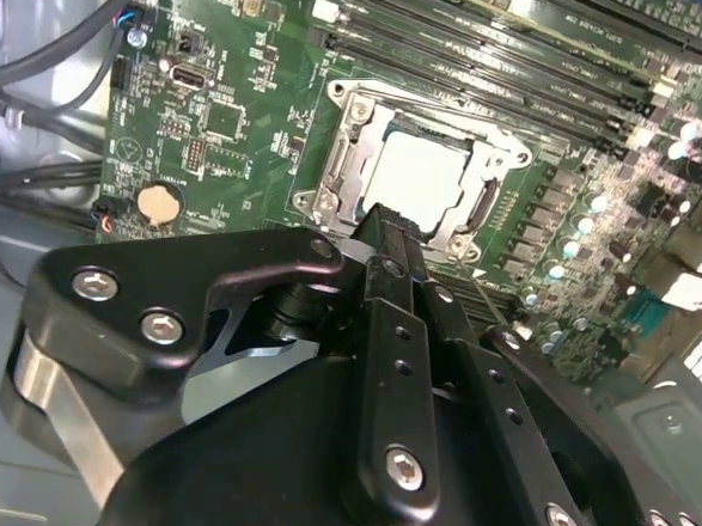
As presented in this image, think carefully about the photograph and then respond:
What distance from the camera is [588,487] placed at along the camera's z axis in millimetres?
96

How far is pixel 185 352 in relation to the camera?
0.070 metres

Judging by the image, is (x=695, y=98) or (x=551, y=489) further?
(x=695, y=98)

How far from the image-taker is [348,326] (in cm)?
10.7

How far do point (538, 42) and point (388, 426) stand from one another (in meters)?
0.196

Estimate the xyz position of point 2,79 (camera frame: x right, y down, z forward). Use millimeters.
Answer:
(-110, -58, 149)

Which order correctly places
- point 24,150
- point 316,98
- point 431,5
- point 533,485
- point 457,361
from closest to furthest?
point 533,485, point 457,361, point 431,5, point 316,98, point 24,150

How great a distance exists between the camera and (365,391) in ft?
0.248

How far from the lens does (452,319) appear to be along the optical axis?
0.388 ft

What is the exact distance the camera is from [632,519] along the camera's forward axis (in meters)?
0.082

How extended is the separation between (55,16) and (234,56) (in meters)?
0.084

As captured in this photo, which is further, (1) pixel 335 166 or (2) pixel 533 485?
(1) pixel 335 166

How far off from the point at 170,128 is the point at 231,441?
0.633ft

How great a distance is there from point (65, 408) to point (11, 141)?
0.230m

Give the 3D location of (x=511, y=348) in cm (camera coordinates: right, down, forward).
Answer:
(4.0, 2.1, 11.8)

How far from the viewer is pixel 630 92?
213 millimetres

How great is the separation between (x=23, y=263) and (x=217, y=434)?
22.0cm

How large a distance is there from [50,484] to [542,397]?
14.6 cm

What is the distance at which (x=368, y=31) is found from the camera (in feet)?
0.657

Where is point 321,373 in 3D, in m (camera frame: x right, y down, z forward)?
(-0.005, 0.020, 0.085)

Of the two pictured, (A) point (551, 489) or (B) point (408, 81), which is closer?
(A) point (551, 489)

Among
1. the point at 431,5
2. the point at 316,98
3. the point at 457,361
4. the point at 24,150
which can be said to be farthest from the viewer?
the point at 24,150

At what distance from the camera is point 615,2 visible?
0.630 ft
